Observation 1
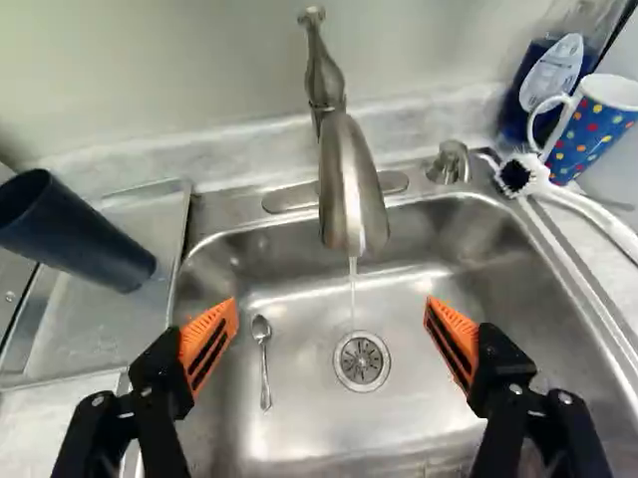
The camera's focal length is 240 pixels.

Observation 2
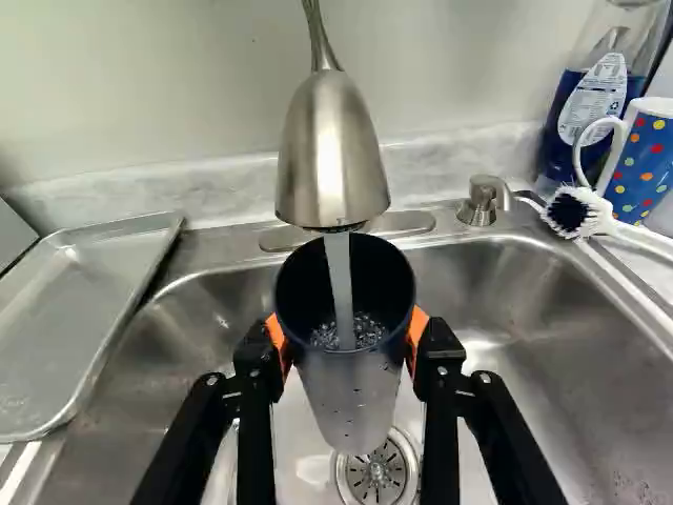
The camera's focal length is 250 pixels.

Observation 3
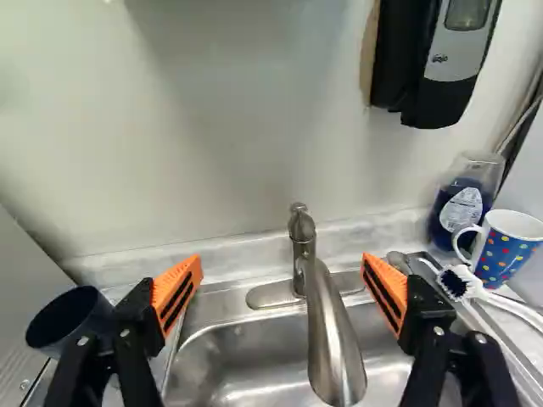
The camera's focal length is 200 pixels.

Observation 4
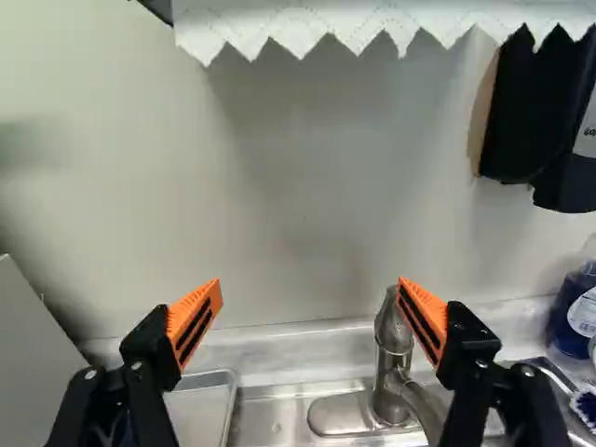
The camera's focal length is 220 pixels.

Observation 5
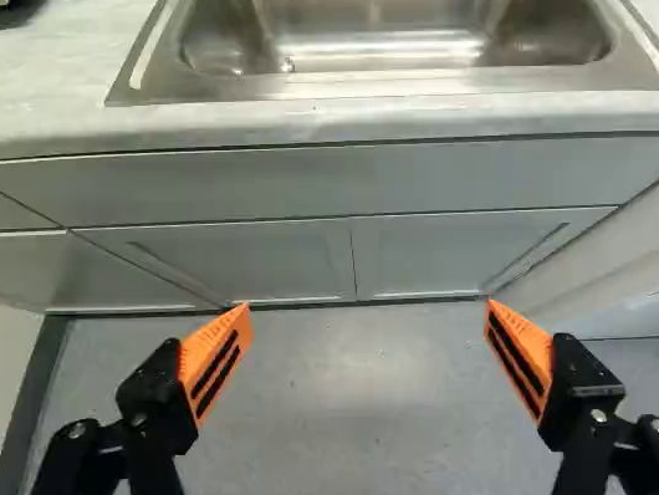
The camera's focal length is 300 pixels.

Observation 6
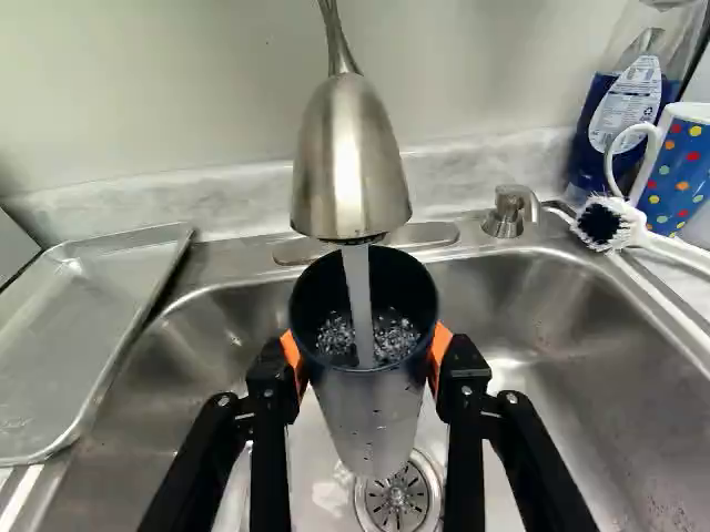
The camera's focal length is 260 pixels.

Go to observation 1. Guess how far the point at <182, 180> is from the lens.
~0.440 metres

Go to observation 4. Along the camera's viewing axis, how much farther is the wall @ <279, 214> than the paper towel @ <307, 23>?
~0.236 metres

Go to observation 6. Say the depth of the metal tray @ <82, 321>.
~0.312 metres

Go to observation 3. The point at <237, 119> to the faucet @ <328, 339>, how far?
~0.337 metres

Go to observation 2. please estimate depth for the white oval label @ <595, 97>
~0.302 metres

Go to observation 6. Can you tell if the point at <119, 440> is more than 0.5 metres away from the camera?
no

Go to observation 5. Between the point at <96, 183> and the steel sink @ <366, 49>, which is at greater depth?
the steel sink @ <366, 49>

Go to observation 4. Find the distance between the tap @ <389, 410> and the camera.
~0.318 metres

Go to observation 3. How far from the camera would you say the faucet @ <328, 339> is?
~0.182 metres

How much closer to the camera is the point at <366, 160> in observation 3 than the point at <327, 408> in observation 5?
0.557 metres

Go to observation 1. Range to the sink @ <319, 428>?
~0.426 metres

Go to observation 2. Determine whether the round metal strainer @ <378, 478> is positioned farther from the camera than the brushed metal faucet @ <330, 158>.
yes

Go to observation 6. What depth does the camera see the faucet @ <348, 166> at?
~0.100 metres

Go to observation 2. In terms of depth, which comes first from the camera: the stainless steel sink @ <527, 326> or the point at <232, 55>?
the point at <232, 55>

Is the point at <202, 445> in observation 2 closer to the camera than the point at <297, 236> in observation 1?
yes

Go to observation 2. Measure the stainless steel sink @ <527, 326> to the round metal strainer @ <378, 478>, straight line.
~0.307 metres

